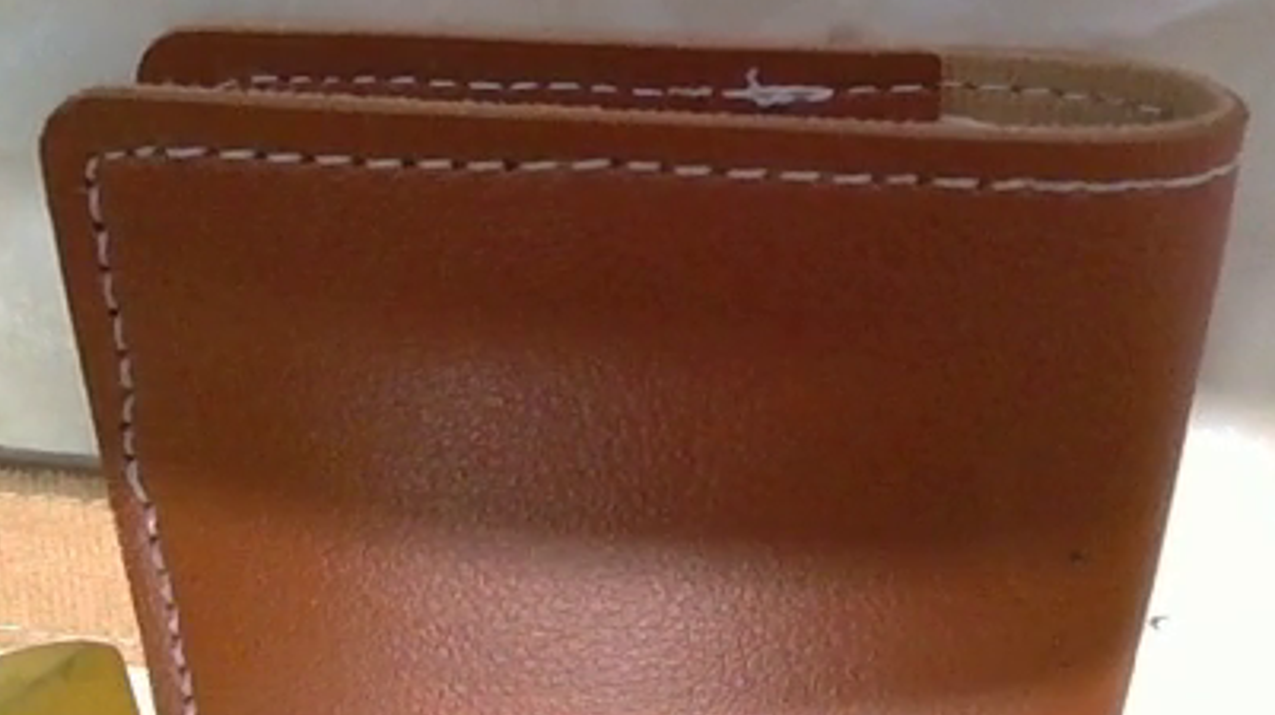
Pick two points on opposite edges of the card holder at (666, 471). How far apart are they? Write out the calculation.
Real size ≈ 7.1 cm
Edges: (112, 503), (1168, 503)
Size in the image = 1168 − 112 = 1056 px
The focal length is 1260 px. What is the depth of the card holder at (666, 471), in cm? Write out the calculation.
Depth = focal length × real size ÷ size in the image = 1260 × 7.1 ÷ 1056 = 8.5 cm
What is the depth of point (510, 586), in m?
0.085
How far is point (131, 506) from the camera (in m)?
0.086
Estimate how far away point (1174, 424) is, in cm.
8.0
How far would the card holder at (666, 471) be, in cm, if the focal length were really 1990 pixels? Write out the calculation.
Depth = focal length × real size ÷ size in the image = 1990 × 7.1 ÷ 1056 = 13.4 cm
